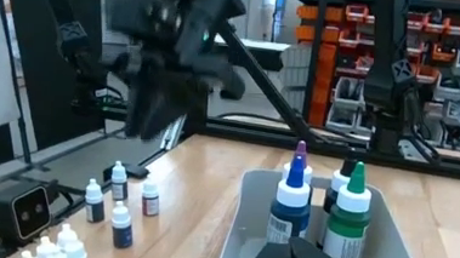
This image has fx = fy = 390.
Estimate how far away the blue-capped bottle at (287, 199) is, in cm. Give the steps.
Actual size ≈ 2.7 cm
Edges: (276, 198), (307, 202)
Apparent size = √((307 − 276)² + (202 − 198)²) = 31 px
Depth = focal length × actual size / apparent size = 390 × 2.7 / 31 = 34.0 cm
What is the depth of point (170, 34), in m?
0.379
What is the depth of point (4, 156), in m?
2.322
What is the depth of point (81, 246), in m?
0.327
